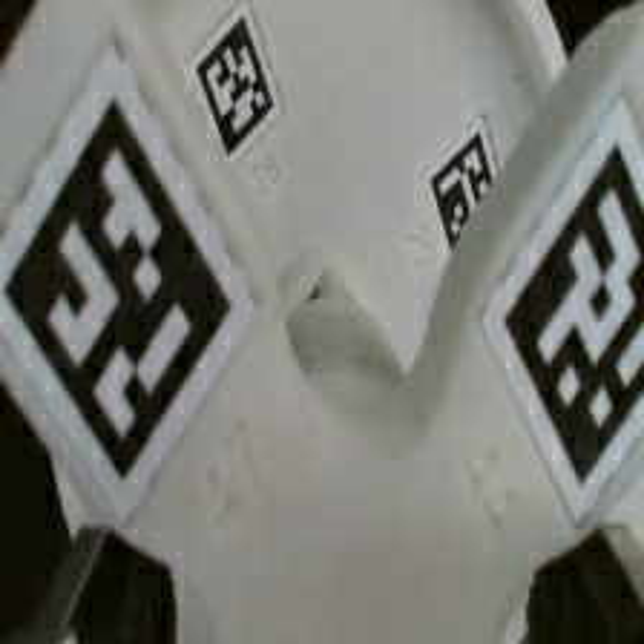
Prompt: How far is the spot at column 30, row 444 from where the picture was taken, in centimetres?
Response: 18.2cm

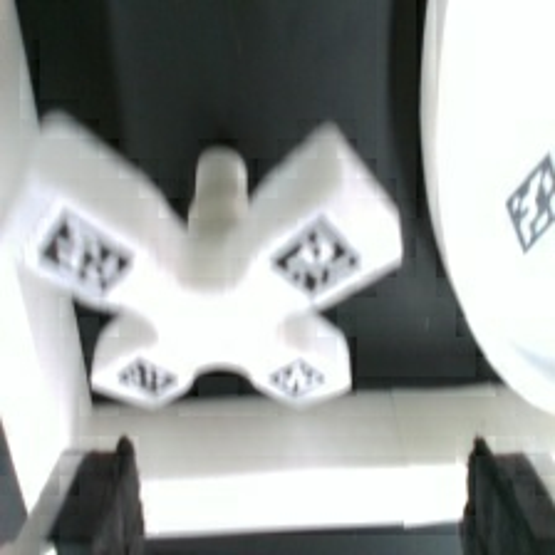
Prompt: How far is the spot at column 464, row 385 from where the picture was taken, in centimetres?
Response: 19.7cm

